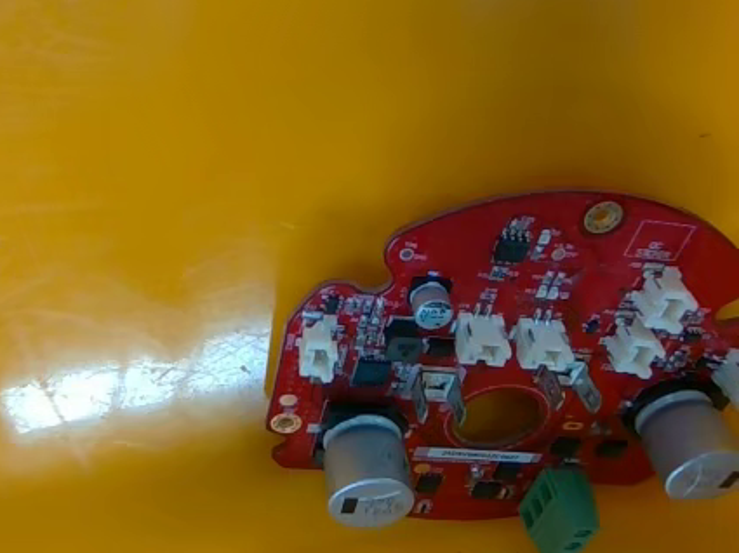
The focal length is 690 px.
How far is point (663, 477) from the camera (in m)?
0.13
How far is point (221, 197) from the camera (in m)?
0.12
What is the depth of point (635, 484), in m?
0.15
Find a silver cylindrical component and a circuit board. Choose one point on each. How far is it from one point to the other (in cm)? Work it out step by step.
Silver cylindrical component: pixel (366, 472), depth ≈ 12.1 cm
Circuit board: pixel (581, 270), depth ≈ 11.3 cm
Gap in the image plane ≈ 5.0 cm
Depth gap = 12.1 - 11.3 = 0.8 cm
Distance = sqrt(gap in the image plane^2 + depth gap^2) = sqrt(5.0^2 + 0.8^2) = 5.1 cm
